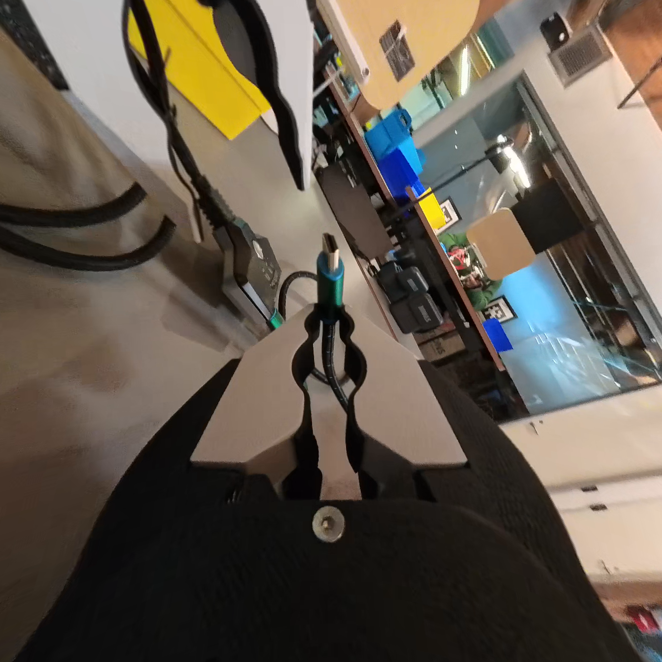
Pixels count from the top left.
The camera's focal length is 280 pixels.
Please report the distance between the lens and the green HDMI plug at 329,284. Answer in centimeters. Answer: 11.3 centimetres.
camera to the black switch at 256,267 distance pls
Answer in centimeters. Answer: 19.0 centimetres.
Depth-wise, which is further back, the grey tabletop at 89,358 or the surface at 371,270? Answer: The surface at 371,270.
